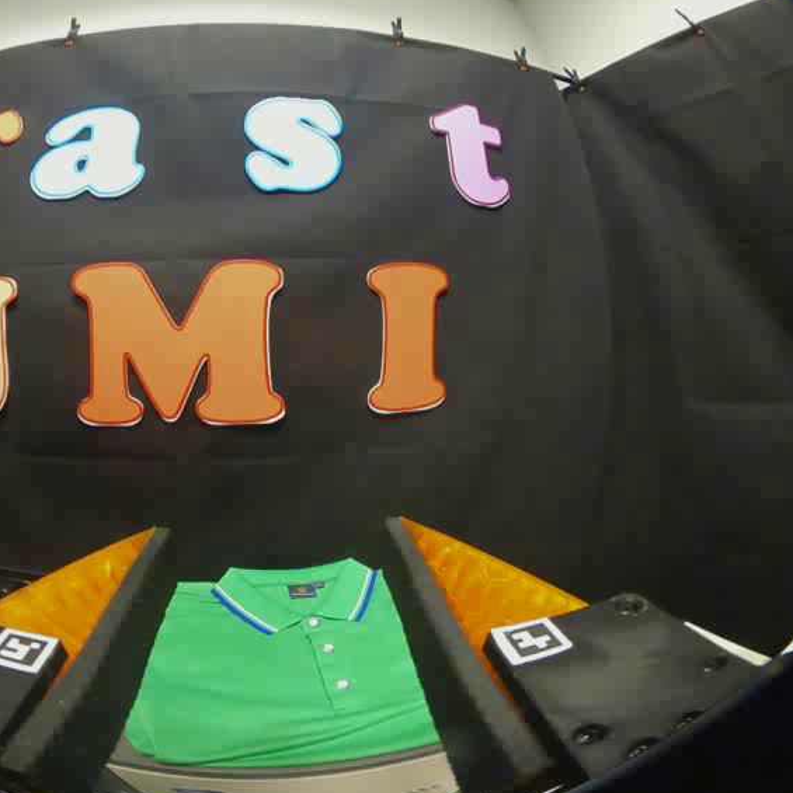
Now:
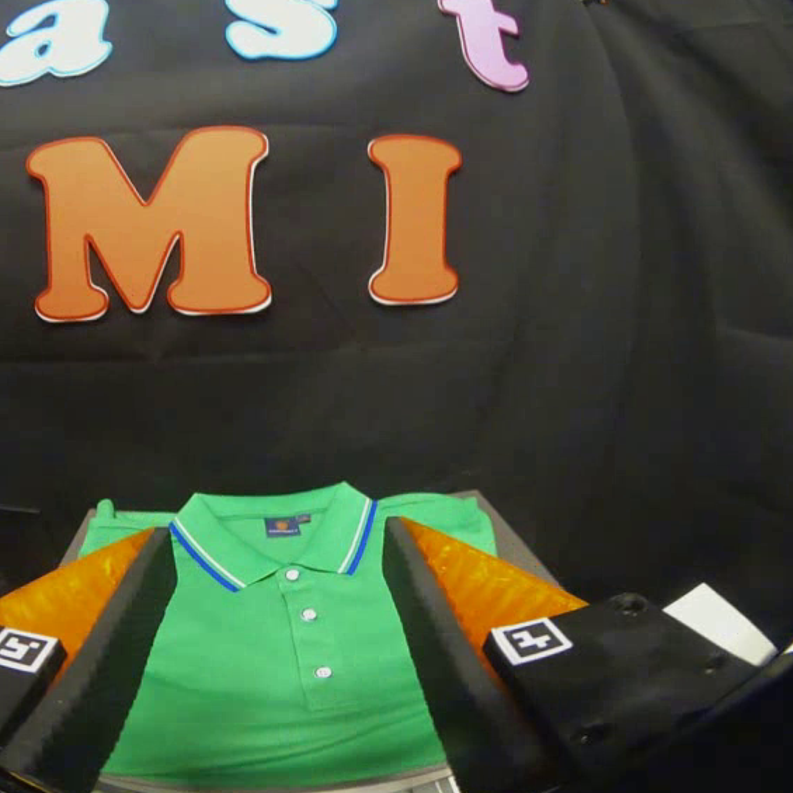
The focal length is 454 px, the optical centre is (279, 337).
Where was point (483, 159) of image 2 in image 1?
[467, 276]
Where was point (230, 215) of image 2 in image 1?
[250, 341]
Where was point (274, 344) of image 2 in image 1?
[287, 448]
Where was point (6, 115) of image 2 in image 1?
[49, 229]
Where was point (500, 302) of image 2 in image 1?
[483, 402]
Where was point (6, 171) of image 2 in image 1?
[51, 287]
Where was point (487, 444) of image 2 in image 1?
[476, 524]
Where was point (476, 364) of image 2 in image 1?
[463, 456]
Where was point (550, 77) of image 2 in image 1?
[529, 183]
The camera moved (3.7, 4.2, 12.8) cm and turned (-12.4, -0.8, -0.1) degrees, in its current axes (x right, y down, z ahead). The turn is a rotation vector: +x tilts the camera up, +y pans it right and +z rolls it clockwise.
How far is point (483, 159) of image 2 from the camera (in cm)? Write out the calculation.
In image 1: (467, 276)
Lens distortion: too large to triangulate
Depth ≈ 73.9 cm
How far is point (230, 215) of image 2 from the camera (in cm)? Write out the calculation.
In image 1: (250, 341)
Lens distortion: too large to triangulate
Depth ≈ 68.9 cm
